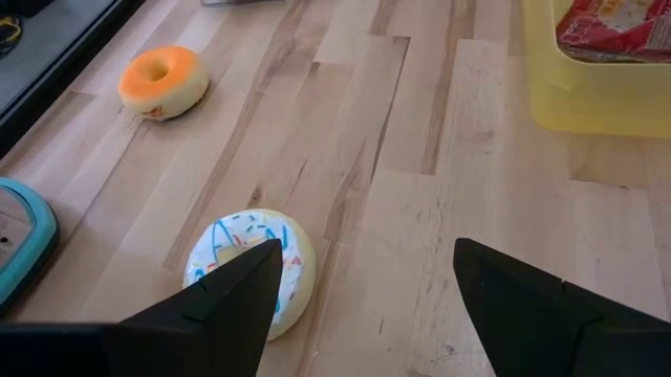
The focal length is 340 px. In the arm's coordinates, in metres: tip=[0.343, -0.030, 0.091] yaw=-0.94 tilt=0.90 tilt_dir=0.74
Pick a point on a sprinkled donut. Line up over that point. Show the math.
Sprinkled donut: at (297, 264)
Where the gripper would land: (382, 316)
Offset right in the image ≈ -0.045 m
Offset up in the image ≈ 0.024 m
Image right, in the arm's axes = (cos(yaw), sin(yaw)) = (cos(-0.94), sin(-0.94)) = (0.590, -0.808)
Image up, in the arm's axes = (-sin(yaw), cos(yaw)) = (0.808, 0.590)
Move = offset right * image right + offset up * image up = -0.045 * (0.590, -0.808) + 0.024 * (0.808, 0.590) = (-0.007, 0.051) m
New position = tip + move = (0.343, -0.030) + (-0.007, 0.051) = (0.336, 0.021) m
Distance to move = sqrt((-0.007)^2 + 0.051^2) = 0.051 m
Lined up already (within 0.02 m)? 0.051 >= 0.02, so no
